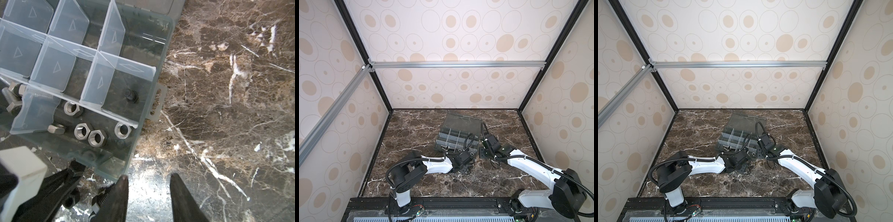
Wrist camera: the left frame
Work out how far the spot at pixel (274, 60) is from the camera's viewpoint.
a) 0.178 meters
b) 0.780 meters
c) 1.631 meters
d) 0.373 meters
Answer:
a
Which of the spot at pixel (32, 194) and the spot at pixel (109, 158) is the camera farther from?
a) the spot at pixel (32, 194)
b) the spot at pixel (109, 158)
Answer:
b
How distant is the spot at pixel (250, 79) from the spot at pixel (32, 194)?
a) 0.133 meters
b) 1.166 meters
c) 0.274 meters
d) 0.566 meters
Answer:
c
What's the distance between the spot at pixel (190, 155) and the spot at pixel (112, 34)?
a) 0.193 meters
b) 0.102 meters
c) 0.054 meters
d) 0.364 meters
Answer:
a
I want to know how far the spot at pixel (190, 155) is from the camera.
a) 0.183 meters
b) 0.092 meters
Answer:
a
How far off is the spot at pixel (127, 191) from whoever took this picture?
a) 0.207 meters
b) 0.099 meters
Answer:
b
